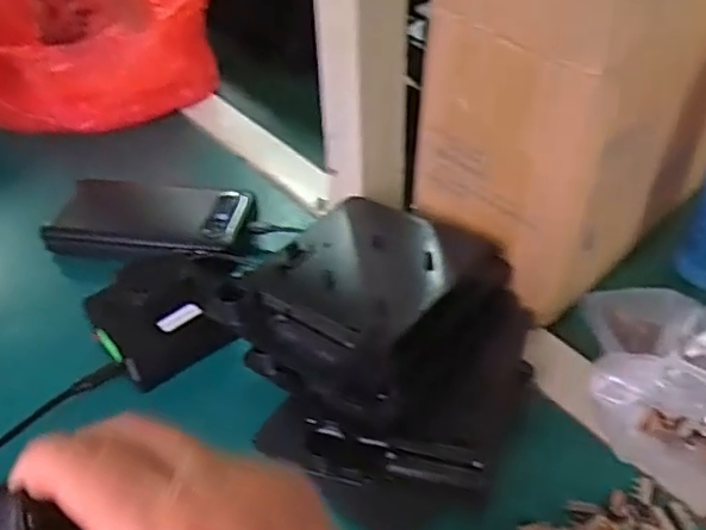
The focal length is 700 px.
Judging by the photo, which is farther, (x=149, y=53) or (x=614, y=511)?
(x=149, y=53)

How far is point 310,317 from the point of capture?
0.386m

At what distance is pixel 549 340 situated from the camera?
45.1 cm

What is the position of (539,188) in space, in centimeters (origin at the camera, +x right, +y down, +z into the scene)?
(10.3, -4.1, 39.4)

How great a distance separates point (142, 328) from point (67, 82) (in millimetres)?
326

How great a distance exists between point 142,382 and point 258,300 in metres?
0.105

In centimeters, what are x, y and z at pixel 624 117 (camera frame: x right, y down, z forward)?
(14.1, -7.6, 37.5)

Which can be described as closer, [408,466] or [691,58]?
[408,466]

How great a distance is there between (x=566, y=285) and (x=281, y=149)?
310mm

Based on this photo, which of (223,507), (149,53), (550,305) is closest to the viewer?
(223,507)

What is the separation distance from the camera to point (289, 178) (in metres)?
0.616

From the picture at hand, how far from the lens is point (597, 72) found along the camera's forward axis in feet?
1.114

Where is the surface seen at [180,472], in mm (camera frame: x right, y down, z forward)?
(-47, 57, 185)

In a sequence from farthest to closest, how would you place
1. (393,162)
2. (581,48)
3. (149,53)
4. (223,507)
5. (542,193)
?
(149,53) > (393,162) > (542,193) > (581,48) > (223,507)

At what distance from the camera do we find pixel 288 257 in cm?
43.6

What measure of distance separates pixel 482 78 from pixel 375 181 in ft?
0.436

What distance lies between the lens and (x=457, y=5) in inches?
14.86

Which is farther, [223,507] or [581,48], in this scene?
[581,48]

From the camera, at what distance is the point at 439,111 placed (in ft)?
1.385

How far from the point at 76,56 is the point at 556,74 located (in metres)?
0.458

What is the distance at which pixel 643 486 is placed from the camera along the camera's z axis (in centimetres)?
36.1

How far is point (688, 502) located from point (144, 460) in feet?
0.978

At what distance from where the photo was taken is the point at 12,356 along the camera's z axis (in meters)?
0.549
